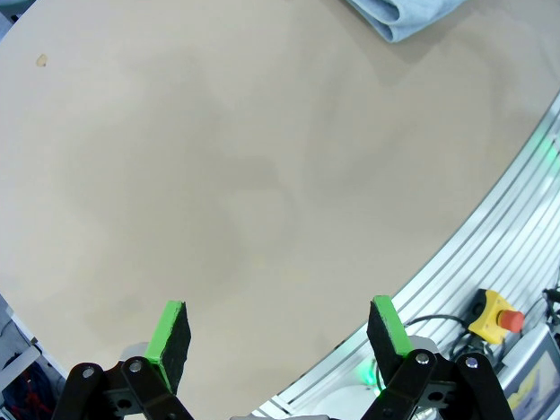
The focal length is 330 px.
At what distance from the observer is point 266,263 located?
0.334 metres

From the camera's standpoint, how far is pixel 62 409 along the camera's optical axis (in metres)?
0.067

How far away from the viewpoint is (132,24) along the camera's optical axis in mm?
301

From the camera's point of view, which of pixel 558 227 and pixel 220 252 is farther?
pixel 558 227

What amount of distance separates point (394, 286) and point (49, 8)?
55.5cm

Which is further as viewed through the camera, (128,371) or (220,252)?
(220,252)

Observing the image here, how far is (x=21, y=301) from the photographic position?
1.011ft

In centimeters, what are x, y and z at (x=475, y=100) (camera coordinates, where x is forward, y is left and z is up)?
(34.4, -24.5, 13.9)

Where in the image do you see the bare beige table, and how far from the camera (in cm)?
(218,174), 32.3 cm

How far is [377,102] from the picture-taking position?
0.332 m

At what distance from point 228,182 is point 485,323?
0.475 metres

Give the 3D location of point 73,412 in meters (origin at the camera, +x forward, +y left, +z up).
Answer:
(0.067, 0.060, -0.058)

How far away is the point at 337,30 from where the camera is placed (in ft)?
1.058

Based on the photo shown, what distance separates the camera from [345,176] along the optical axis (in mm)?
335

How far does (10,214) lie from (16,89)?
0.511 feet

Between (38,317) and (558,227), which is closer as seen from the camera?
(38,317)

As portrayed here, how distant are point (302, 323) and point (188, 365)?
14.0cm

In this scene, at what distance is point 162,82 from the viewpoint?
0.310 metres
